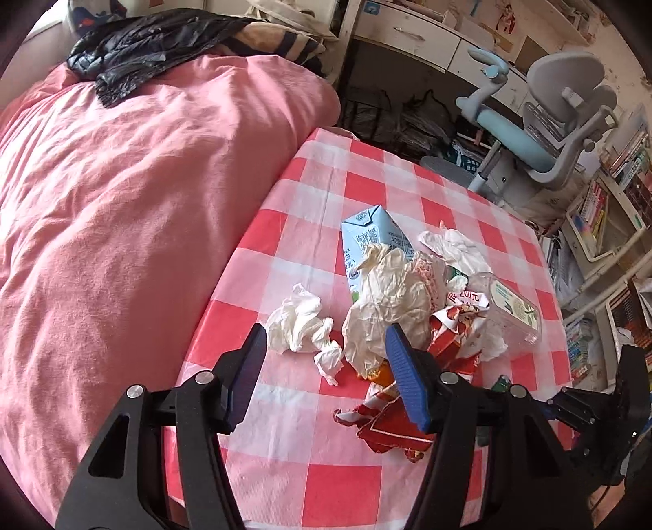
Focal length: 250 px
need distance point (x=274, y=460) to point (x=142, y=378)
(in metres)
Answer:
0.106 metres
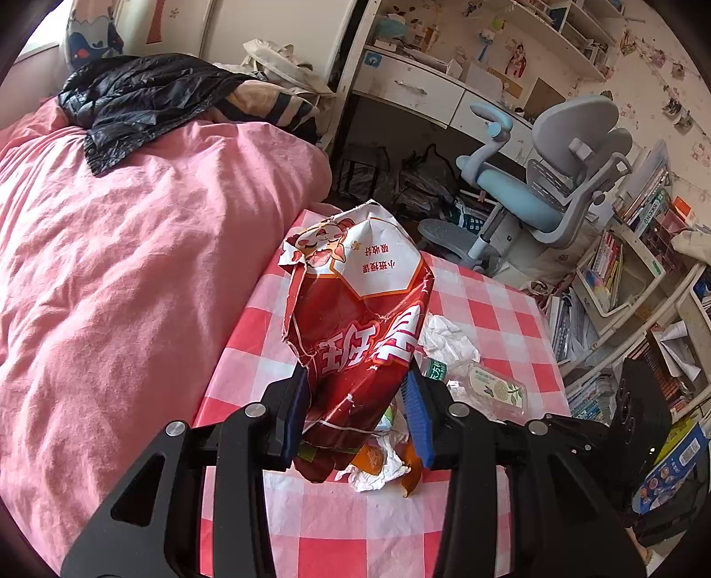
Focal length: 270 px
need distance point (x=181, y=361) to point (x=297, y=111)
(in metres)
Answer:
0.601 metres
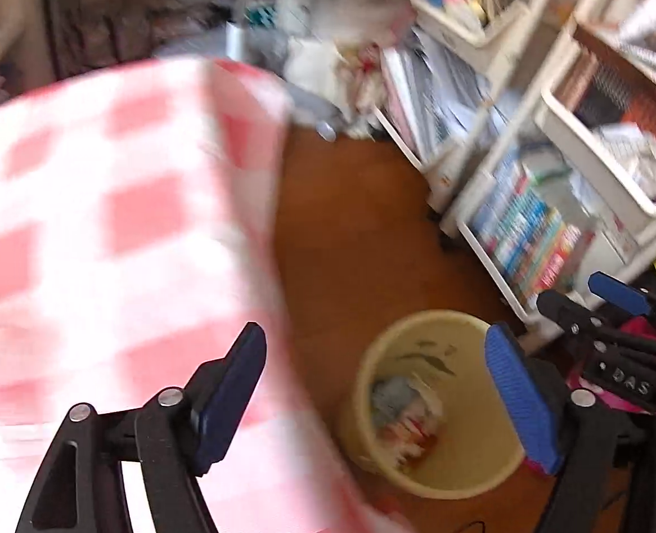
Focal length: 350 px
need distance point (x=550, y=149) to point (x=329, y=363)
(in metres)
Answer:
0.594 metres
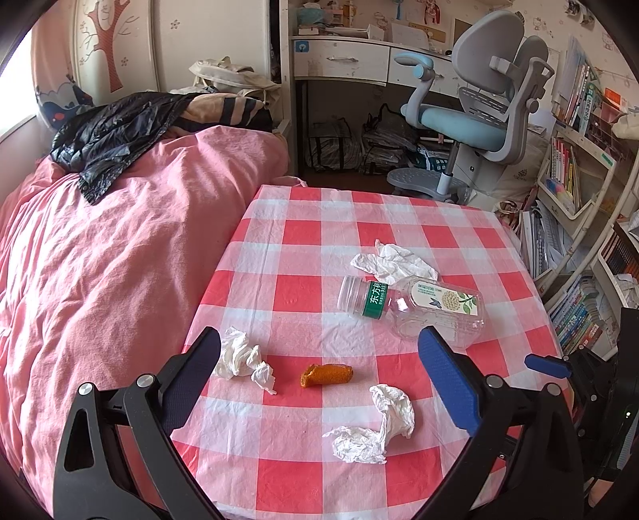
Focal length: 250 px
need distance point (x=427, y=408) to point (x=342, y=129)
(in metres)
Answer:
1.462 metres
